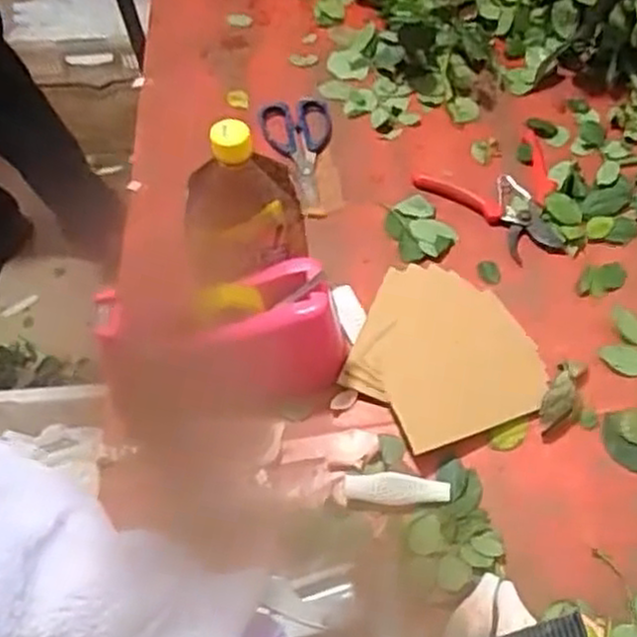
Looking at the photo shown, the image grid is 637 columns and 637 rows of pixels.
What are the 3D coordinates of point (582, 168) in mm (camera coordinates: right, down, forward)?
(293, -165, 773)

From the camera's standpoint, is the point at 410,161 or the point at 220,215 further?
the point at 410,161

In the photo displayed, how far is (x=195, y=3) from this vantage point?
99.8cm

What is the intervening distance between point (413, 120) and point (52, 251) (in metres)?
1.002

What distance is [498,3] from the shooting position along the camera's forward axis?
931 mm

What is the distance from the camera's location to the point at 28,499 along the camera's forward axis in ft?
1.228

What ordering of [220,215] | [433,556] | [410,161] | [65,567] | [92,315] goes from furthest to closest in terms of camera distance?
1. [92,315]
2. [410,161]
3. [220,215]
4. [433,556]
5. [65,567]

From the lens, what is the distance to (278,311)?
0.603 metres

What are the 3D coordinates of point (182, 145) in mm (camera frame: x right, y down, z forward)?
(-145, -192, 874)

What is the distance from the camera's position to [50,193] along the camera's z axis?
1579mm

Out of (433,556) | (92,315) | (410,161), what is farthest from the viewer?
(92,315)

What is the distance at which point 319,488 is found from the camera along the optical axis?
0.613 m

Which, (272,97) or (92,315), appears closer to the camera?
(272,97)

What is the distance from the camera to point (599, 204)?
74.6 centimetres

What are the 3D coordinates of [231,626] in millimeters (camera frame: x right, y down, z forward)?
(-38, 143, 340)

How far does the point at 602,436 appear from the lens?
1.988ft

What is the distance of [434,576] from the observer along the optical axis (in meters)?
0.556

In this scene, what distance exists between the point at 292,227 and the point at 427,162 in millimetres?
251

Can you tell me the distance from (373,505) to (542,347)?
21.9 centimetres

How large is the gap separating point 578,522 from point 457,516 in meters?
0.102

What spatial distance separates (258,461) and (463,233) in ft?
1.031

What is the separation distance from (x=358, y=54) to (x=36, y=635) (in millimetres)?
765

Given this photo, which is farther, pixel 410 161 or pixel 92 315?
pixel 92 315
